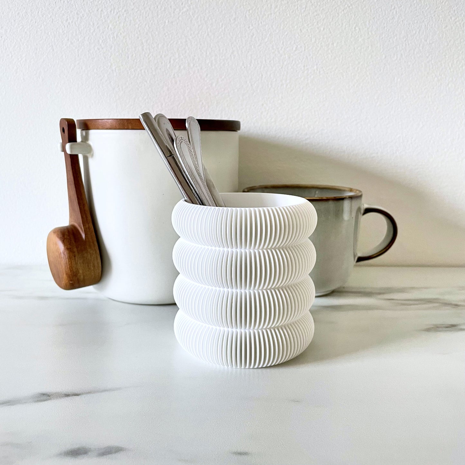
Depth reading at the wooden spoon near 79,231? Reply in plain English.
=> Its depth is about 24.3 inches.
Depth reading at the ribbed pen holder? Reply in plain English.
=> Its depth is about 19.7 inches.
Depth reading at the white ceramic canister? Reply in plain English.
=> Its depth is about 23.4 inches.
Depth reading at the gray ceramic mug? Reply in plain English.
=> Its depth is about 24.0 inches.
